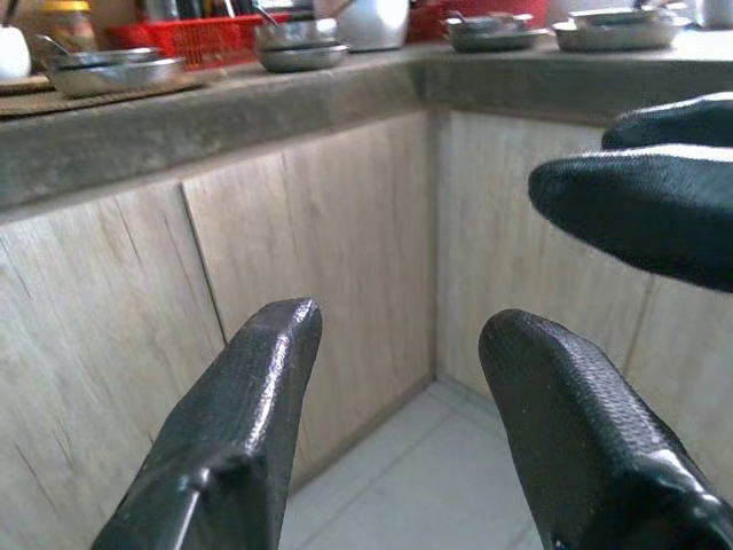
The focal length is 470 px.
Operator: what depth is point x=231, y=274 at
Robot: about 68.4 cm
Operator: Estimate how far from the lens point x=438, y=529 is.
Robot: about 87.2 cm
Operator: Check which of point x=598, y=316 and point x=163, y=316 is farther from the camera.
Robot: point x=598, y=316
